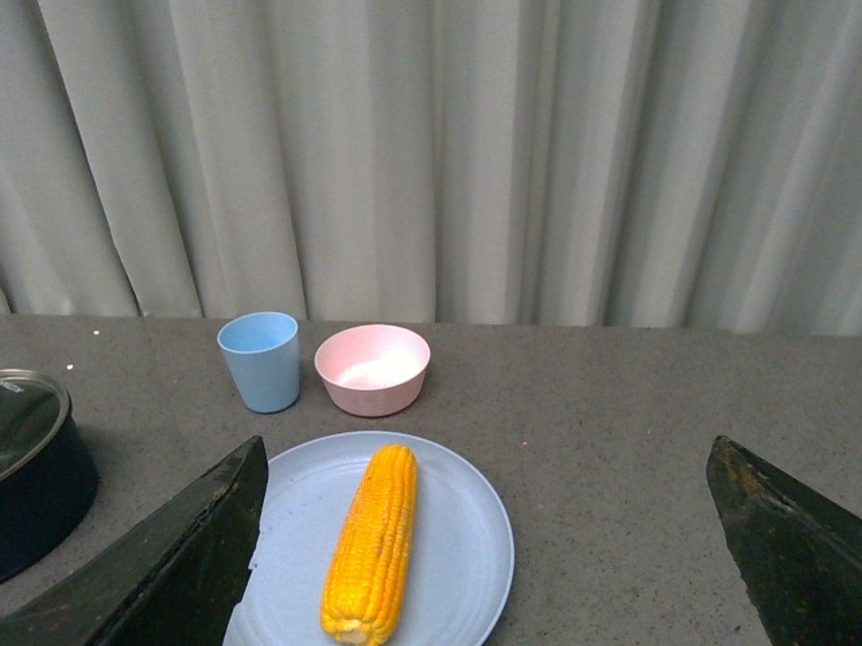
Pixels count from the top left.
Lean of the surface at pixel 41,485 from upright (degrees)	5°
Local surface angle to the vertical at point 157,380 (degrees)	90°
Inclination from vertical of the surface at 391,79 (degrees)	2°
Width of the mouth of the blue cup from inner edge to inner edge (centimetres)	7.3 cm
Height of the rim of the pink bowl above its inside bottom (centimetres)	4.4 cm
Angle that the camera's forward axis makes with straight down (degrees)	61°
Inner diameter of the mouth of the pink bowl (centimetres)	11.4 cm
